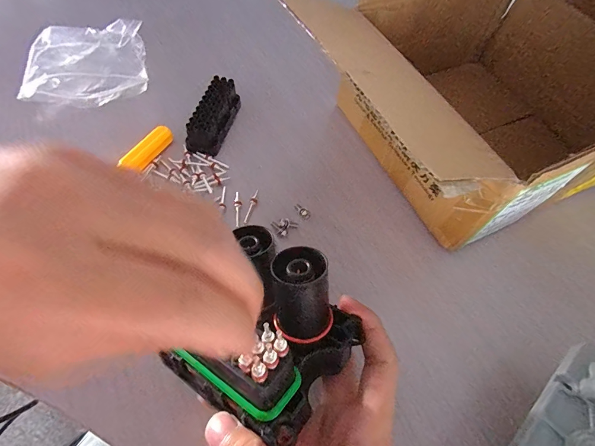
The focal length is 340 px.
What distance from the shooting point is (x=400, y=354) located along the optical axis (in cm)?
22.1

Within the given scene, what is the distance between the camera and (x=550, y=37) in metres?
0.324

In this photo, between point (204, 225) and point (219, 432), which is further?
point (219, 432)

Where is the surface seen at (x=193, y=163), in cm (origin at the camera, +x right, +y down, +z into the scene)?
(-8.7, -4.9, 28.1)

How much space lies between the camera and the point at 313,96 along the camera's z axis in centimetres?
33.9

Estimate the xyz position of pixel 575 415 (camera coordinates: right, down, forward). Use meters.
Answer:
(0.143, 0.099, 0.174)

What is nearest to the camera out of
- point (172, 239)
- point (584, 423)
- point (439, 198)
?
point (172, 239)

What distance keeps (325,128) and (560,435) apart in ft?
0.877

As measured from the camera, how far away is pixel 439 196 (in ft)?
0.800

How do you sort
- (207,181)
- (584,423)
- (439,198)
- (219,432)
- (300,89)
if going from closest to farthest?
(219,432) < (584,423) < (439,198) < (207,181) < (300,89)

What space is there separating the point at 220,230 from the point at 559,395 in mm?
200

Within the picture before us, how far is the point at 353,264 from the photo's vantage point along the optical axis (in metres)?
0.253

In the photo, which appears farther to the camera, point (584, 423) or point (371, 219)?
point (371, 219)

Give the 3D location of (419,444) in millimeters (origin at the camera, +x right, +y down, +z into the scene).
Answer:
(72, 131, 200)

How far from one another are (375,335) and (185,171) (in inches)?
7.65

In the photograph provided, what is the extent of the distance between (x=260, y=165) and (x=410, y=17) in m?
0.180

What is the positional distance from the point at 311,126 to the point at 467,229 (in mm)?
167

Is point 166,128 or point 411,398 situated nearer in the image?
point 411,398

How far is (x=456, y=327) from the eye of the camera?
9.22 inches

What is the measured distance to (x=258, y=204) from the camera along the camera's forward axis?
0.269 metres

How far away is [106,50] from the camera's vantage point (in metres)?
0.329

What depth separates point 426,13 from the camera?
0.964ft

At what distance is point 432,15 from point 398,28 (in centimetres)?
3.6
